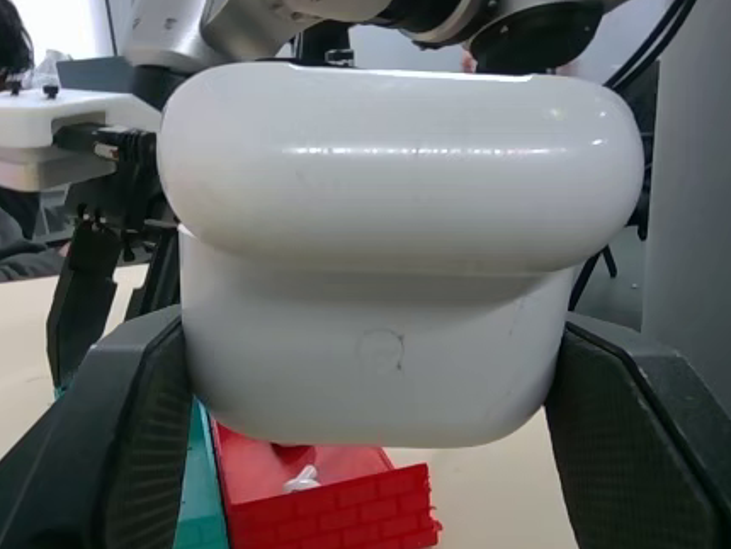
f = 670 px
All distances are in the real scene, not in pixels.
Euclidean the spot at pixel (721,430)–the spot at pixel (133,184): 21.4 centimetres
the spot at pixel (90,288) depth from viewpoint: 26.9 centimetres
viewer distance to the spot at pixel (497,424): 8.7 centimetres
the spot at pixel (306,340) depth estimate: 8.3 centimetres
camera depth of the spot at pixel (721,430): 6.5 centimetres
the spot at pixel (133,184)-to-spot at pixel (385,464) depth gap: 4.8 centimetres
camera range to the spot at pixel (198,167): 7.1 centimetres
